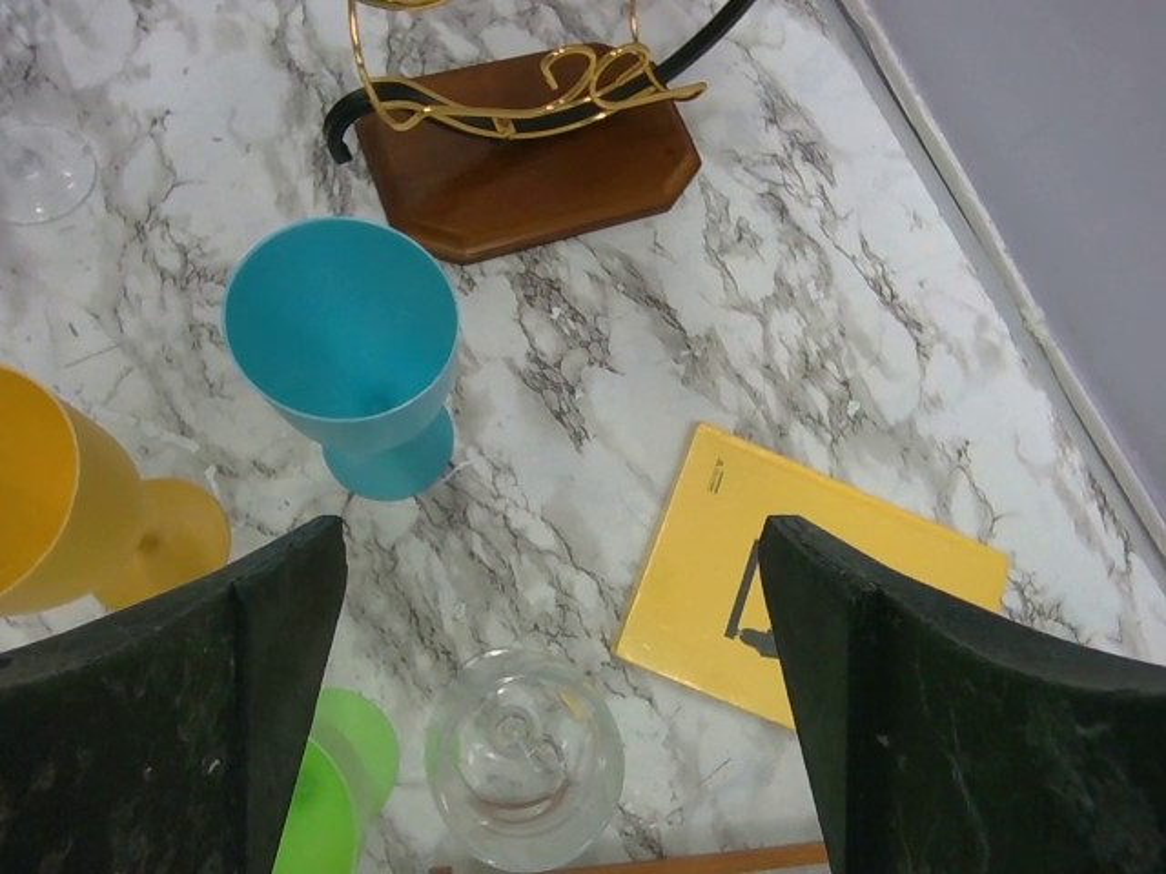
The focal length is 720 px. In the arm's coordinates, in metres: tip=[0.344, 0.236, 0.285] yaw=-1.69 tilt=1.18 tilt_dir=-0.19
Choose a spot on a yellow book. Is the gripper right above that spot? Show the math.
Yellow book: at (698, 619)
Where the gripper would land: (488, 612)
Error right in the image ≈ 0.117 m
Error up in the image ≈ -0.005 m
Image right, in the arm's axes = (cos(yaw), sin(yaw)) = (cos(-1.69), sin(-1.69)) = (-0.119, -0.993)
Image up, in the arm's axes = (-sin(yaw), cos(yaw)) = (0.993, -0.119)
Move = error right × image right + error up × image up = 0.117 × (-0.119, -0.993) + (-0.005) × (0.993, -0.119) = (-0.019, -0.116) m
New position = tip + move = (0.344, 0.236) + (-0.019, -0.116) = (0.325, 0.120) m
Length of the move = √((-0.019)² + (-0.116)²) = 0.118 m
Lined up (within 0.02 m)? 0.118 ≥ 0.02, so no
